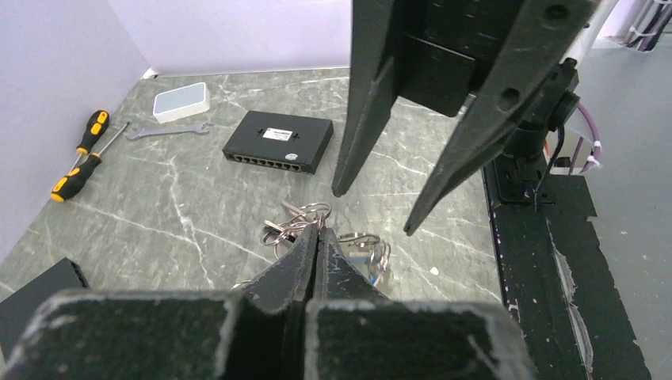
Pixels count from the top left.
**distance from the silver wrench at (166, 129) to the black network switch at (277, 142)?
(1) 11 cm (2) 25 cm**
(2)

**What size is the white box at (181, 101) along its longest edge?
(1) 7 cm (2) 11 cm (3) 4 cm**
(2)

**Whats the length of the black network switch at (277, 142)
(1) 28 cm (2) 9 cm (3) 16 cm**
(3)

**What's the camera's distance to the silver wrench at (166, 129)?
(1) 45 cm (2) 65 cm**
(2)

